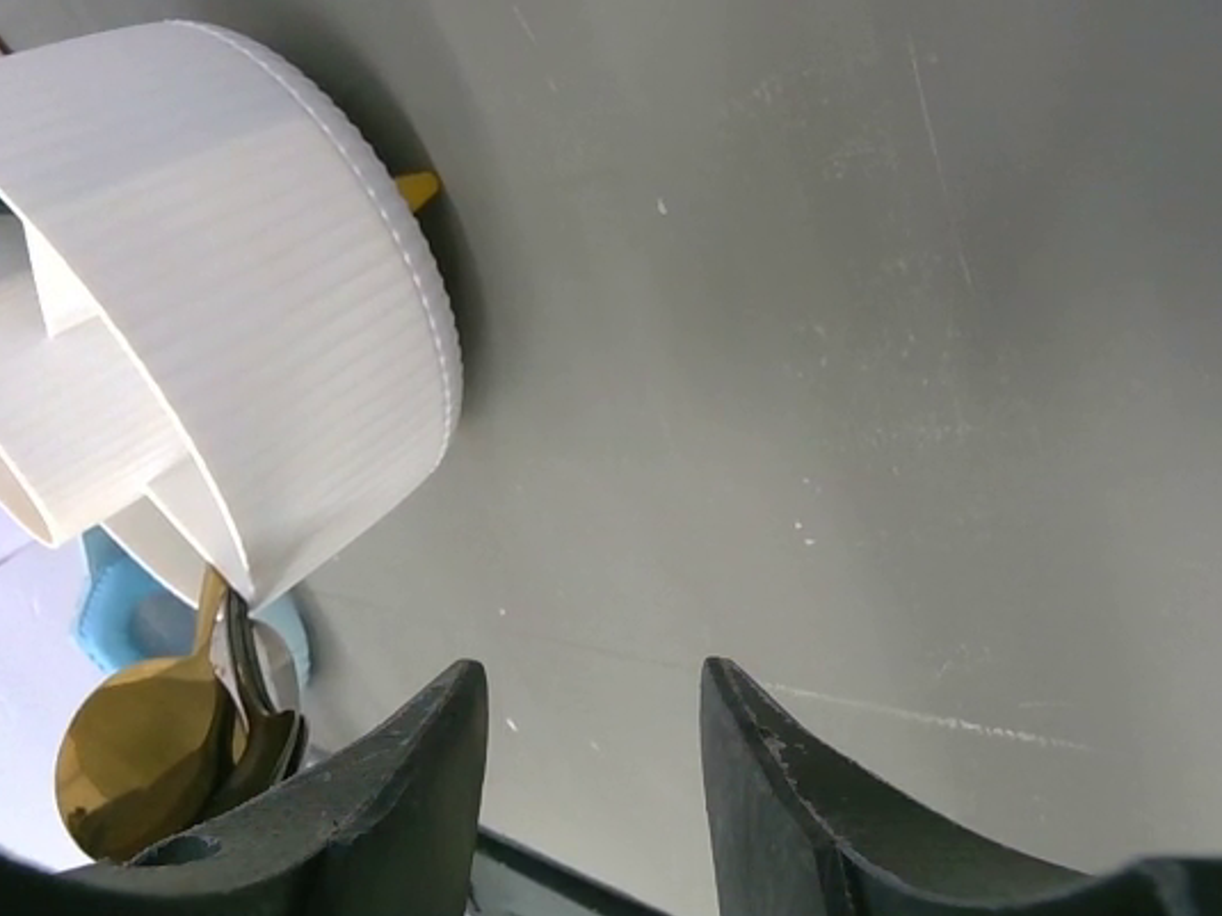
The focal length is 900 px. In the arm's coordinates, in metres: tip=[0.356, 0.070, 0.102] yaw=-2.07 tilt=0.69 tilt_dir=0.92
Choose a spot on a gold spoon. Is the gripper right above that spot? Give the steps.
Gold spoon: pixel (149, 738)
Where the gripper would land: (847, 430)
Error right in the image ≈ -0.089 m
Error up in the image ≈ -0.050 m
Image right, in the arm's axes = (cos(yaw), sin(yaw)) = (cos(-2.07), sin(-2.07)) = (-0.479, -0.878)
Image up, in the arm's axes = (-sin(yaw), cos(yaw)) = (0.878, -0.479)
Move = error right × image right + error up × image up = -0.089 × (-0.479, -0.878) + (-0.050) × (0.878, -0.479) = (-0.001, 0.102) m
Goal = tip + move = (0.356, 0.070) + (-0.001, 0.102) = (0.355, 0.172) m
Distance to move = √((-0.001)² + 0.102²) = 0.102 m
Lined up (within 0.02 m)? 0.102 ≥ 0.02, so no
